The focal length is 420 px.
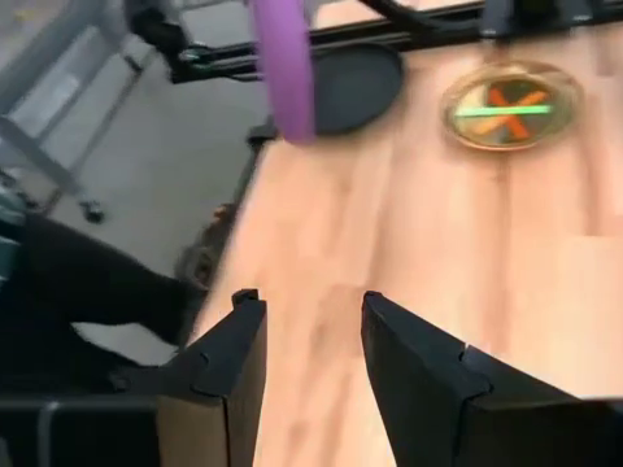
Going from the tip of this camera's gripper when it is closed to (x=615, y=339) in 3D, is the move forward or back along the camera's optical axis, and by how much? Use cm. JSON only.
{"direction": "forward", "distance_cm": 27.2}

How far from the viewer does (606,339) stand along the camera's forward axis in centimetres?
38.3

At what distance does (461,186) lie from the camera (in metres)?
0.515

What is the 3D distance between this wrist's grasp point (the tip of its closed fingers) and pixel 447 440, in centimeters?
4.8

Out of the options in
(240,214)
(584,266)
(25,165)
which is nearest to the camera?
(584,266)

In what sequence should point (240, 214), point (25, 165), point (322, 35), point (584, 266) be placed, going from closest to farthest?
point (584, 266) < point (240, 214) < point (322, 35) < point (25, 165)

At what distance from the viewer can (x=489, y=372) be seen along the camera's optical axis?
0.222 ft

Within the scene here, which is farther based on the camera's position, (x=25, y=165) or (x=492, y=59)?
(x=25, y=165)

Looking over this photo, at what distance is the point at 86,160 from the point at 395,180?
2.397m

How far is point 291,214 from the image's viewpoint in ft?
1.864

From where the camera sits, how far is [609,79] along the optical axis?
0.536 meters

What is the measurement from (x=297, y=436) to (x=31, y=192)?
2.293 meters

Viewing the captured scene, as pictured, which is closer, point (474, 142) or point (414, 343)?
point (414, 343)

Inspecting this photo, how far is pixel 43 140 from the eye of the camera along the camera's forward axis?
1775 mm

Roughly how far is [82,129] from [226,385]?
2.834m

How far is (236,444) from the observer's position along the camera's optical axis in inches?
2.56

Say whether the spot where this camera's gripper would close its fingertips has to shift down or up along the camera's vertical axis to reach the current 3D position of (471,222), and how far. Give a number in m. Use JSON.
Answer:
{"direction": "up", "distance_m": 0.032}

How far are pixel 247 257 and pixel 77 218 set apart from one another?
1930mm

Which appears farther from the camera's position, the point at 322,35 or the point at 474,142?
the point at 322,35

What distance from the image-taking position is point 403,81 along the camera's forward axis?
62.0 cm

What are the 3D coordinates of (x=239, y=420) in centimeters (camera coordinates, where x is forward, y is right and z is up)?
(6.6, -1.2, -3.0)

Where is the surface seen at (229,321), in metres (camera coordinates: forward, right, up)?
(0.086, -0.017, -0.018)

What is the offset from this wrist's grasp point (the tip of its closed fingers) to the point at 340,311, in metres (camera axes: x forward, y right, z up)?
(0.360, 0.029, -0.068)

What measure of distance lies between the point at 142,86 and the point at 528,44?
2678 millimetres

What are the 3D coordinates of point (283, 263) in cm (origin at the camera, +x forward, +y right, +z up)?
(52.7, -3.6, -3.8)

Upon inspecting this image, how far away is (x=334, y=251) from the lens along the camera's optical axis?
0.517 meters

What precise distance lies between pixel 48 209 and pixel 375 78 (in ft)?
7.098
